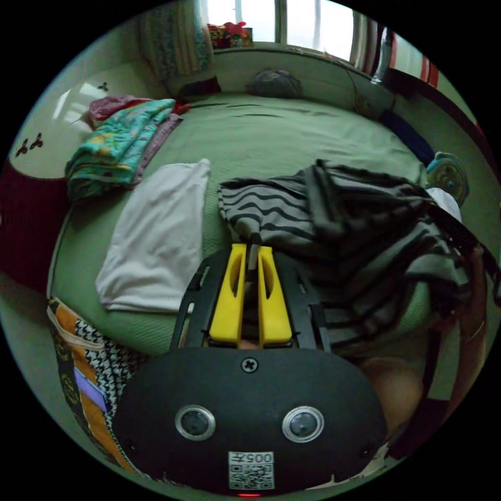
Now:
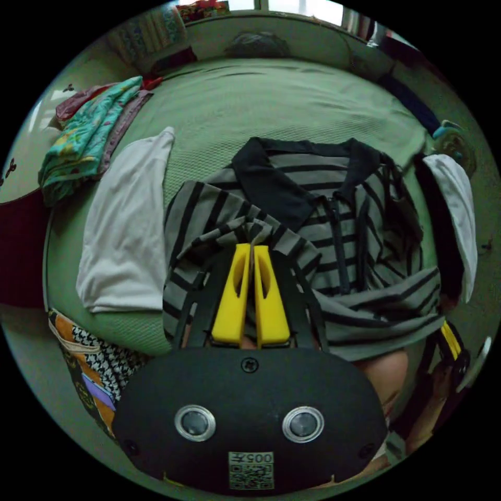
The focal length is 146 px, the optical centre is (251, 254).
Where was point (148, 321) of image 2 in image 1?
[169, 323]
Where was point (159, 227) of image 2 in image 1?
[198, 242]
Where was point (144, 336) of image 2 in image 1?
[163, 337]
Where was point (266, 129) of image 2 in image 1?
[286, 174]
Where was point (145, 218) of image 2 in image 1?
[185, 233]
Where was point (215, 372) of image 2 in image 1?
on the gripper
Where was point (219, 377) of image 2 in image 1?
on the gripper
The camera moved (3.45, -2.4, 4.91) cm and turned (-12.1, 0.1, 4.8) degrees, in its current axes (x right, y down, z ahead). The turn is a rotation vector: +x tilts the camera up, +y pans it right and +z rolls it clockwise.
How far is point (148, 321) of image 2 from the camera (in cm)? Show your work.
Same point in image 1: (169, 323)
Lens distortion: too large to triangulate
Depth by eye: about 18.0 cm
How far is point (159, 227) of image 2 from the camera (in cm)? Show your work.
Same point in image 1: (198, 242)
Lens distortion: too large to triangulate
Depth by eye: about 17.6 cm
